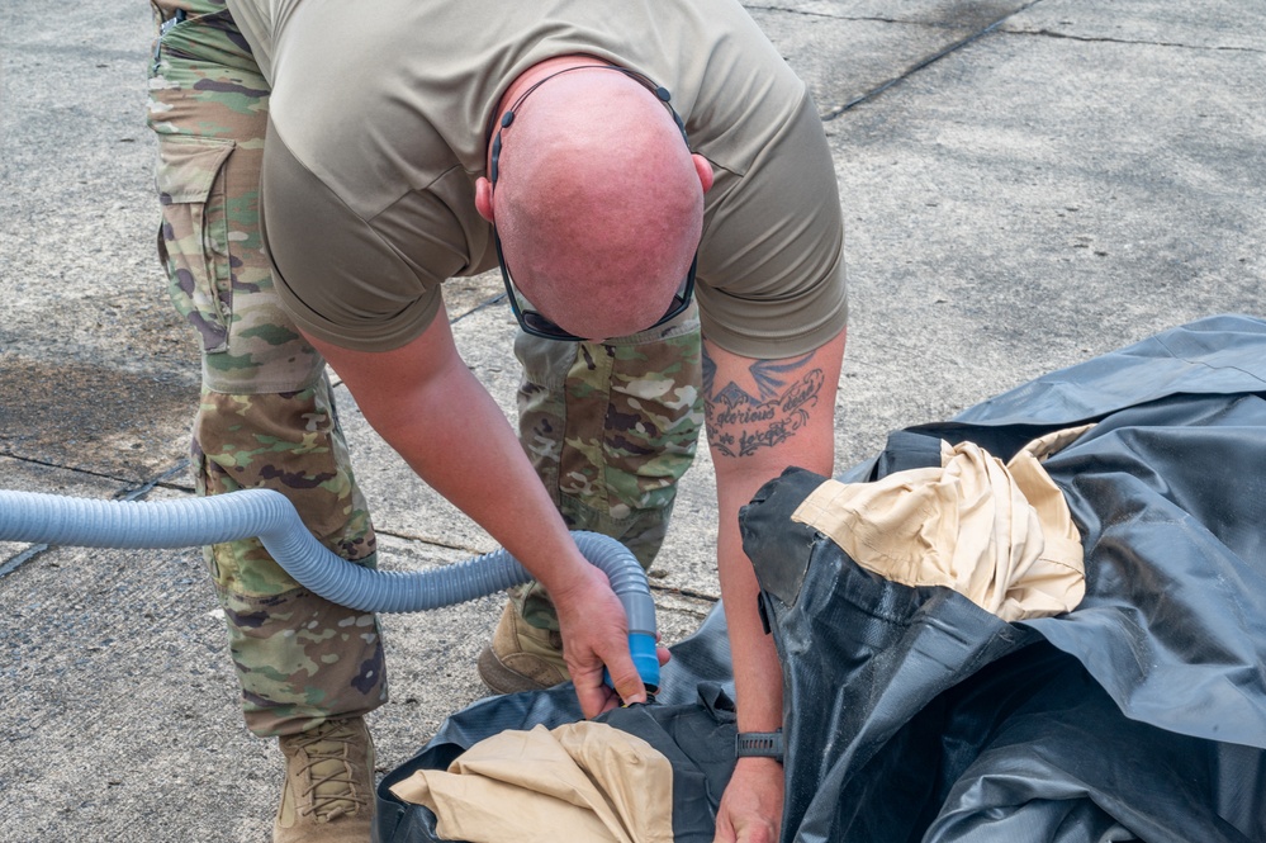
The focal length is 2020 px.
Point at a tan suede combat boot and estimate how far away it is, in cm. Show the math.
Pixel: (522, 657)
Opposite edges: (484, 649), (565, 666)
Size in pixels = √((565 − 484)² + (666 − 649)²) = 83 px
Actual size ≈ 8.7 cm
Depth = focal length × actual size ÷ size in pixels = 2020 × 8.7 ÷ 83 = 211.7 cm
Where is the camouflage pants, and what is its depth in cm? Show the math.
Pixel: (610, 435)
Opposite edges: (556, 628), (638, 334)
Size in pixels = √((638 − 556)² + (628 − 334)²) = 305 px
Actual size ≈ 30.9 cm
Depth = focal length × actual size ÷ size in pixels = 2020 × 30.9 ÷ 305 = 204.6 cm
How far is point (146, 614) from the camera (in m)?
2.248
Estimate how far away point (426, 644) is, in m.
2.229
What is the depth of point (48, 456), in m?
2.584
